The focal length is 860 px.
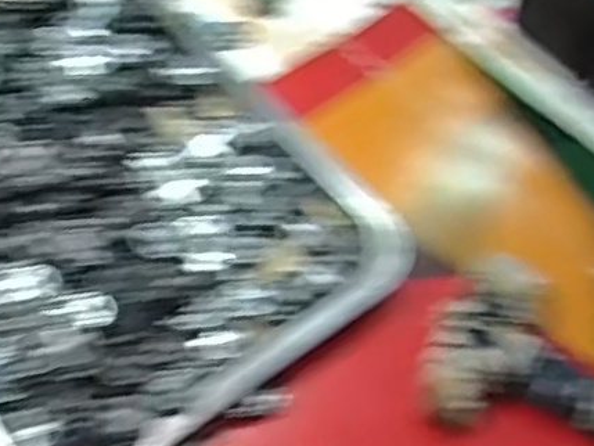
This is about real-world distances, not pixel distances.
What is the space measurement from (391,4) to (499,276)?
0.795 feet

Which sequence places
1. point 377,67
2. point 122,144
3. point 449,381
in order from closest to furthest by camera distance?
point 449,381 → point 122,144 → point 377,67

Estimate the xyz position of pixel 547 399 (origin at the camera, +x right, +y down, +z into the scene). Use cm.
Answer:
(12.9, 9.0, 46.9)

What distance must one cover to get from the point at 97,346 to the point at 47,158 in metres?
0.139

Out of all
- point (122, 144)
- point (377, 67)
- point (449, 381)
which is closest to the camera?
point (449, 381)

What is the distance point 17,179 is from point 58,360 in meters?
0.128

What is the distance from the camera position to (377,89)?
60.3 centimetres

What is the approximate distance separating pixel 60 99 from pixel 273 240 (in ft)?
0.569

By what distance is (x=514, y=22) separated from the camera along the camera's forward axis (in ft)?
2.097

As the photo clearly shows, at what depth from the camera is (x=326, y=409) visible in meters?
0.482

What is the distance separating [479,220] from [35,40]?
1.064 ft

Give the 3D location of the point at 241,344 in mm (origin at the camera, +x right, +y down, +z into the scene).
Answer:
(-32, 67, 492)

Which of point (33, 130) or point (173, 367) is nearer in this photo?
point (173, 367)

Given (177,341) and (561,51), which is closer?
(177,341)

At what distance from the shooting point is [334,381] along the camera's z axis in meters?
0.490

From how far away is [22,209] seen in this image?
508 mm

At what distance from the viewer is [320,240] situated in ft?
1.727

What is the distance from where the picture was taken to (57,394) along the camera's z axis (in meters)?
0.454

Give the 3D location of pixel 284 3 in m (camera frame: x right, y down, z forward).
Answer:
(-0.010, -0.173, 0.670)

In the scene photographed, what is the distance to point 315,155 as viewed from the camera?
55.3cm

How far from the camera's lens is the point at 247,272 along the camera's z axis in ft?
1.683

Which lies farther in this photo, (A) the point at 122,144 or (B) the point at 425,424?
(A) the point at 122,144

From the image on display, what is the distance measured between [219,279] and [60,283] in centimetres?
9.2
